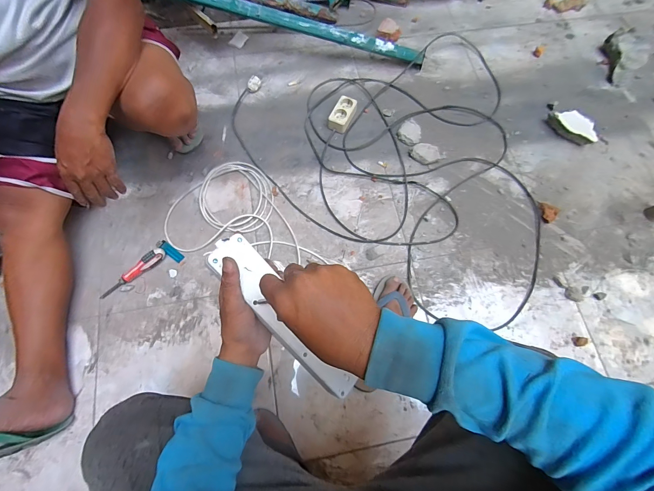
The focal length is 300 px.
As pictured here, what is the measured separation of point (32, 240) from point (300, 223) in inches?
23.27

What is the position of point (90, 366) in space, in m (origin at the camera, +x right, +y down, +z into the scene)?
(-0.549, 0.280, 0.704)

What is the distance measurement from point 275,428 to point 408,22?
134.0cm

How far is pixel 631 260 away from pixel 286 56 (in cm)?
120.3

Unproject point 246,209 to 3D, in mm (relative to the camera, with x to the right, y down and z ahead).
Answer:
(-223, -101, 839)

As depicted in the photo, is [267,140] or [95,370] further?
[267,140]

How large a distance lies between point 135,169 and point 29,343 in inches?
19.02

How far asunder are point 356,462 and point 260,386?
0.877 feet

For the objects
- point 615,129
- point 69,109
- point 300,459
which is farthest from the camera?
point 615,129

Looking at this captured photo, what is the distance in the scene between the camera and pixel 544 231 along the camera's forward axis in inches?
33.86

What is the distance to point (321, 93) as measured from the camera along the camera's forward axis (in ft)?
3.20

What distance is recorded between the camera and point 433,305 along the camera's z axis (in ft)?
2.54

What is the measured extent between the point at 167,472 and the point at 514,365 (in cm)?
35.2

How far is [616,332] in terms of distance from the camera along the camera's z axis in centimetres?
77.6

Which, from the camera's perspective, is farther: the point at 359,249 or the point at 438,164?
the point at 438,164

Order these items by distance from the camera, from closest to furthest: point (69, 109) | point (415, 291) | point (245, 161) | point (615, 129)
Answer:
1. point (69, 109)
2. point (415, 291)
3. point (245, 161)
4. point (615, 129)

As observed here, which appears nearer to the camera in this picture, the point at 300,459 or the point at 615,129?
the point at 300,459

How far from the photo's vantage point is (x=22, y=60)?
0.59 m

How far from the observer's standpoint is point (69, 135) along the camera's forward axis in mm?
505

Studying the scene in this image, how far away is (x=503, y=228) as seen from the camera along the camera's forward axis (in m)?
0.85

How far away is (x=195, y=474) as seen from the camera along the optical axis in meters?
0.31

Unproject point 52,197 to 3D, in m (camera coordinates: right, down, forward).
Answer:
(-0.603, -0.105, 0.665)

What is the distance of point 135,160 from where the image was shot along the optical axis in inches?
34.12
